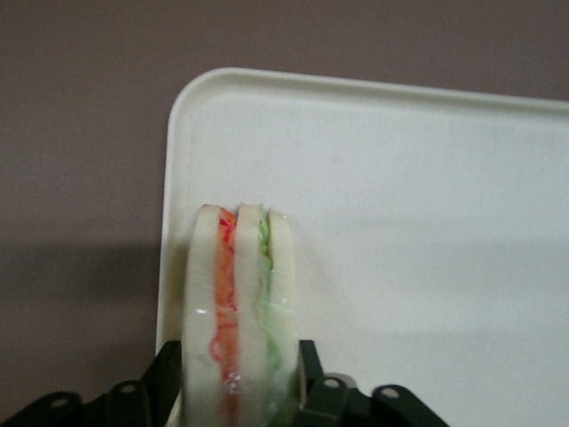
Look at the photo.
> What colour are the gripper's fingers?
The gripper's fingers are black.
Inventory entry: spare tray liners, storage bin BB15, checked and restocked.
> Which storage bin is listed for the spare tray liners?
The spare tray liners are listed in storage bin BB15.
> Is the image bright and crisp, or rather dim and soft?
The image is rather dim and a little soft.
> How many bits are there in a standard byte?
Eight bits
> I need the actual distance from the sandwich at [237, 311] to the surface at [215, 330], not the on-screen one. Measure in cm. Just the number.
1.2
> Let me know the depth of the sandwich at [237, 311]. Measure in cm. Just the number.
14.5
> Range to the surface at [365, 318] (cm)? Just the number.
19.5
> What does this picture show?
A wrapped sandwich with red and green fillings sits between two black gripper fingers over a pale tray with rounded corners.
